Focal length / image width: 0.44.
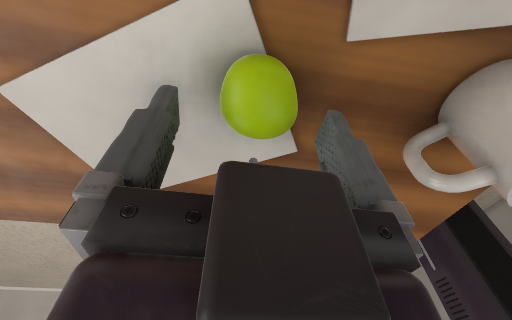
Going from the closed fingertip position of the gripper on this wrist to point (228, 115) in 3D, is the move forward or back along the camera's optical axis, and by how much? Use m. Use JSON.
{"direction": "back", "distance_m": 0.027}

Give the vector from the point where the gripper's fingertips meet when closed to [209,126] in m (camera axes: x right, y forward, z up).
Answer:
(-0.034, 0.027, -0.003)

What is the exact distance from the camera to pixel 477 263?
553mm

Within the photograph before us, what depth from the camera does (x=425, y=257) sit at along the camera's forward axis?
0.612 metres

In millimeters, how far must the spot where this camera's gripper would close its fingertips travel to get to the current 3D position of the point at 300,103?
41

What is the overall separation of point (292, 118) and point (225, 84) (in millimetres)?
42

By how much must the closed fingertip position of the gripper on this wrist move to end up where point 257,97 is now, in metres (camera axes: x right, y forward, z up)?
(0.003, -0.034, 0.004)

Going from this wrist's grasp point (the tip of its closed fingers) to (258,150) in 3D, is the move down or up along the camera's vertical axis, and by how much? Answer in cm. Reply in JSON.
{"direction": "down", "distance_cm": 2.1}

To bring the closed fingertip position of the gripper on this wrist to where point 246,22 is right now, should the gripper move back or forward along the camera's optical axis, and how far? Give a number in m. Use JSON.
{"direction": "back", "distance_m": 0.023}

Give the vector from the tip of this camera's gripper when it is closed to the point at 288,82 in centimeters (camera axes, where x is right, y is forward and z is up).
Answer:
(2.0, -2.8, 1.4)

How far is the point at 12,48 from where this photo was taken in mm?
143

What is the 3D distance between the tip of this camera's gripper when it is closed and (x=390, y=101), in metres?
0.105

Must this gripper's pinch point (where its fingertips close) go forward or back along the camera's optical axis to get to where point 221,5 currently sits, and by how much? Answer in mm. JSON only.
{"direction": "back", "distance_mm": 29}

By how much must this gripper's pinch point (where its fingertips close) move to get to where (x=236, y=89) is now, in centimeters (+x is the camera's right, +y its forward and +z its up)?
(-0.8, -3.3, 0.8)

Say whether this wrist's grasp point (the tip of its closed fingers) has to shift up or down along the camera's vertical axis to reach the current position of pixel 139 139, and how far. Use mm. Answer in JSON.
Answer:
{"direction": "down", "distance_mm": 20}

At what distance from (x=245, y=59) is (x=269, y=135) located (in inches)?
1.69

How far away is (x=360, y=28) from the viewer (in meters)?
0.136

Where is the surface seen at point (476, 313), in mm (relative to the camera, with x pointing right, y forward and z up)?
(459, 485, -319)

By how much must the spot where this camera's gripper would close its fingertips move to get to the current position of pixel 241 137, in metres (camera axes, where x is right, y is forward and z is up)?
(-0.009, 0.035, -0.011)

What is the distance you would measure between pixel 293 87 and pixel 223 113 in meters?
0.042
